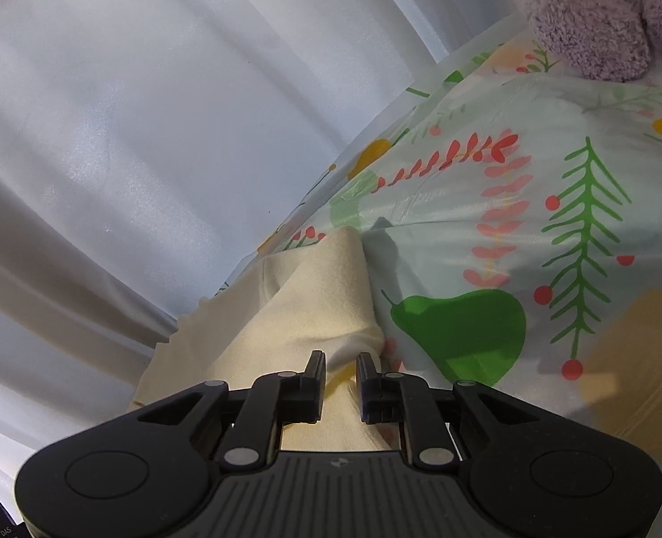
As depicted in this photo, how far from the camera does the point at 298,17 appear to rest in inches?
11.73

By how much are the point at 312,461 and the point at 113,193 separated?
0.405 metres

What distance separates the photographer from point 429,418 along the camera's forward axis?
2.71 inches

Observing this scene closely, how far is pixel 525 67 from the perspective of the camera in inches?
9.07

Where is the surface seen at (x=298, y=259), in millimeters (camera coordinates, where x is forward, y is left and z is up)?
(301, 29, 8)

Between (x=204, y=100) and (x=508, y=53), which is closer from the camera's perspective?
(x=508, y=53)

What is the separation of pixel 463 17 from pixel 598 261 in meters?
0.418

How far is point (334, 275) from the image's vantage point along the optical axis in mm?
223

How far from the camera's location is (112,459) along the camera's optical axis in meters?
0.046

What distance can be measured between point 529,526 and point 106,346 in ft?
1.749

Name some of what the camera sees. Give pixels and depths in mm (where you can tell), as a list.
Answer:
- leaf-and-pear printed plastic tablecloth [557, 230]: 149 mm
- fuzzy purple plush toy [588, 30]

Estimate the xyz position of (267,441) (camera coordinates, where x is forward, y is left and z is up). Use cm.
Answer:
(6.1, 1.3, -3.5)

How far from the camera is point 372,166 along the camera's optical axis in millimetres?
306

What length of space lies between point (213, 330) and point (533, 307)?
0.306m

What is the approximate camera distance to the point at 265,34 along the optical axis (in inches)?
11.91

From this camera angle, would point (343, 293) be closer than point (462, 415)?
No

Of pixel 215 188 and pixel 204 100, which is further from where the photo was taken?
pixel 215 188

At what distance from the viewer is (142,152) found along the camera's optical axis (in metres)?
0.328
